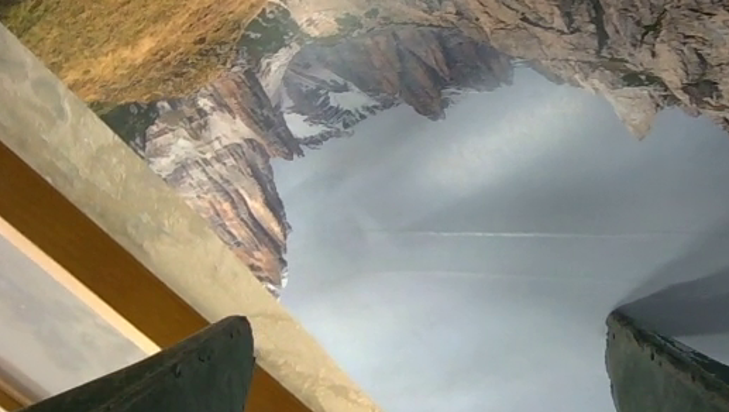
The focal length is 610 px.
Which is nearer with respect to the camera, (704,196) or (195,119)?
(704,196)

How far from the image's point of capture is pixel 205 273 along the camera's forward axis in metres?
0.217

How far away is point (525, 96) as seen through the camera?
4.27 inches

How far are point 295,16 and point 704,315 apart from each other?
0.104 metres

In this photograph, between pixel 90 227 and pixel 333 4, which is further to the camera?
pixel 90 227

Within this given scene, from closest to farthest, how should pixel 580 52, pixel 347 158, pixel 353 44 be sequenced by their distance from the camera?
pixel 580 52 < pixel 353 44 < pixel 347 158

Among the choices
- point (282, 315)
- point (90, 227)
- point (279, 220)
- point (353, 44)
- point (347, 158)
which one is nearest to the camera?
point (353, 44)

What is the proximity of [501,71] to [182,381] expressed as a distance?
77mm

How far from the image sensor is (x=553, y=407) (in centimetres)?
17.2

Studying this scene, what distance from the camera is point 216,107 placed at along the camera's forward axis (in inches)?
5.97

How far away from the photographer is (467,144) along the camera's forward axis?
12.2cm

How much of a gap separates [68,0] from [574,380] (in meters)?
0.156

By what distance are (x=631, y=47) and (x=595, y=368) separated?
0.090 meters

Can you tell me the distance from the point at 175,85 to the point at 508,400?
5.02 inches

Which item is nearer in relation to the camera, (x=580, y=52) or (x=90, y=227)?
(x=580, y=52)

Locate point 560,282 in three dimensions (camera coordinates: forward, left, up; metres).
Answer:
(0.136, -0.045, -0.018)

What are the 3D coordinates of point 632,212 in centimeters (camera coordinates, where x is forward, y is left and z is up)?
(11.4, -5.2, -0.1)

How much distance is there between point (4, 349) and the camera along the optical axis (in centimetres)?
42.2

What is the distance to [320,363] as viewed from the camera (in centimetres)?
22.8

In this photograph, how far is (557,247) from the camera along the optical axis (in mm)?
129

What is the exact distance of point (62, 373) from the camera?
0.400m

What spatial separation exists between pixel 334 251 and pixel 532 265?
5.6 centimetres

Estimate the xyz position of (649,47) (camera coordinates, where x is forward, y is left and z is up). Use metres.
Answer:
(0.091, -0.044, 0.025)
